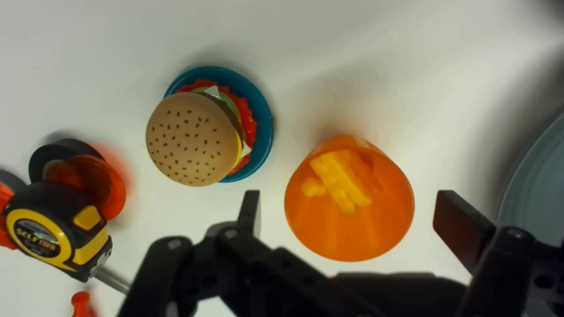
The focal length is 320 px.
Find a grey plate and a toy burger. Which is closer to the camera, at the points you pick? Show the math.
Grey plate: pixel (531, 206), depth ≈ 25.7 cm
Toy burger: pixel (208, 135), depth ≈ 21.2 cm
Depths: 21.2 < 25.7
Closer to the camera: toy burger
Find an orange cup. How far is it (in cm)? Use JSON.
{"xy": [355, 236], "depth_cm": 22.3}
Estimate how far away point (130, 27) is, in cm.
25.6
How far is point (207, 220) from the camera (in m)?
0.313
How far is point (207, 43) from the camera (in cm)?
25.3
